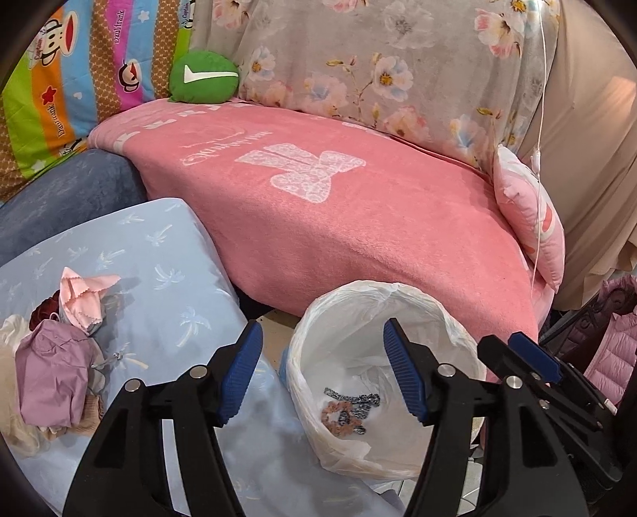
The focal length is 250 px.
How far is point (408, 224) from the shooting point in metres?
0.405

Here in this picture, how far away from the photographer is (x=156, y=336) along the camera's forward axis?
0.213 meters

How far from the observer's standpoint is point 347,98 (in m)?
0.800

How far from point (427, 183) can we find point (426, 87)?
1.406ft

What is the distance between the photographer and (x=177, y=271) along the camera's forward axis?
0.284 metres

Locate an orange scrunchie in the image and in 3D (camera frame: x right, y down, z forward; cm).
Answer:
(339,417), at (2.8, 29.2, 38.4)

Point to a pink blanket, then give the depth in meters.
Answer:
(359, 223), 0.374 meters

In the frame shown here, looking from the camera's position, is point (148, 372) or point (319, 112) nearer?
point (148, 372)

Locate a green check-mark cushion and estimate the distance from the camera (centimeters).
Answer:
(202, 78), 78.2 centimeters

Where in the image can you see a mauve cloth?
(52,378)

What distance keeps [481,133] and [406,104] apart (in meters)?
0.295

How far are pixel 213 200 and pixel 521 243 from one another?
781mm

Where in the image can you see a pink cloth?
(85, 298)

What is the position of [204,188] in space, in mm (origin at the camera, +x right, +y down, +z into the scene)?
(-222, -133, 403)

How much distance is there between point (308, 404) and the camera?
0.191 meters

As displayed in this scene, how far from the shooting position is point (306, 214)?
1.207ft

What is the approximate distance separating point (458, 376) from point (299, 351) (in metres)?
0.182

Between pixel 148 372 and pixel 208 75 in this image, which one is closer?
pixel 148 372

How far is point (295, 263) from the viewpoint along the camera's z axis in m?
0.404

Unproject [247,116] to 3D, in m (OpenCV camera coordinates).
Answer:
(-0.267, -0.505, 0.723)

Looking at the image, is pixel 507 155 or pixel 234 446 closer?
pixel 234 446

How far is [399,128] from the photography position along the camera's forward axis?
80.4cm

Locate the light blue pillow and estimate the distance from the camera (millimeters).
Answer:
(159,254), 293 millimeters
